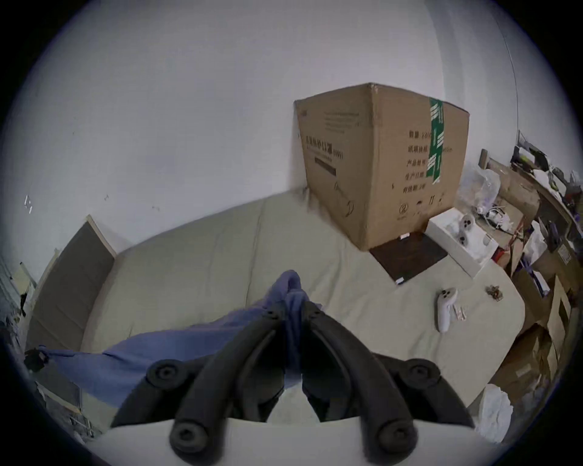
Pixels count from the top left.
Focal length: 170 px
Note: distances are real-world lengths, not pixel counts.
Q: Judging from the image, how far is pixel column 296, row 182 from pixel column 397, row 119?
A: Just about 73.1 cm.
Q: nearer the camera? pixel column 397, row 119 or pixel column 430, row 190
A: Should be pixel column 397, row 119.
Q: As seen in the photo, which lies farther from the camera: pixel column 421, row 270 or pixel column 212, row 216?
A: That would be pixel column 212, row 216.
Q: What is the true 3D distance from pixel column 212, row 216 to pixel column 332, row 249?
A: That's roughly 69.8 cm.
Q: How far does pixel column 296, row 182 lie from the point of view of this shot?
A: I'd say 99.9 cm.
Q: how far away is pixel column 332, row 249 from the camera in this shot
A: I'd estimate 58.3 cm.
